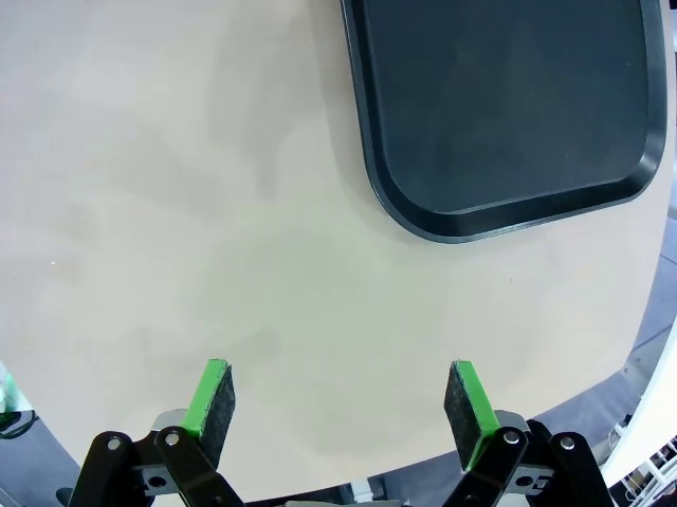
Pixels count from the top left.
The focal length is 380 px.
Operator: Which has the lower depth value, the surface at (495, 393) or the surface at (90, 67)?
Robot: The surface at (90, 67)
Operator: 200mm — is the surface at (292, 367) closer than that to the camera? Reply YES or NO.
Robot: NO
Operator: Compare the depth of the surface at (439, 137) and the surface at (390, 321). Which is farther?
Robot: The surface at (390, 321)
Operator: Compute the depth of the surface at (311, 405) in camera coordinates. Answer in millimetres.
Robot: 272mm
Operator: What distance separates the surface at (643, 207) from the camera? Answer in millimetres.
Robot: 267mm
